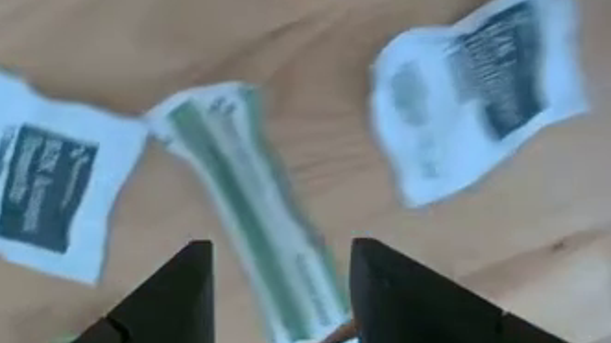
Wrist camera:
Query: Which side of the slim green-white strip at (246, 194) is the midpoint between the white packet at (13, 168) and the slim green-white strip at (246, 194), left or right?
1) right 2) left
Result: 2) left
Query: To widen the gap between the white packet at (13, 168) and the slim green-white strip at (246, 194) by nudging only the slim green-white strip at (246, 194), which side of the slim green-white strip at (246, 194) do you touch, right or left, in the camera's view?
1) right 2) left
Result: 2) left
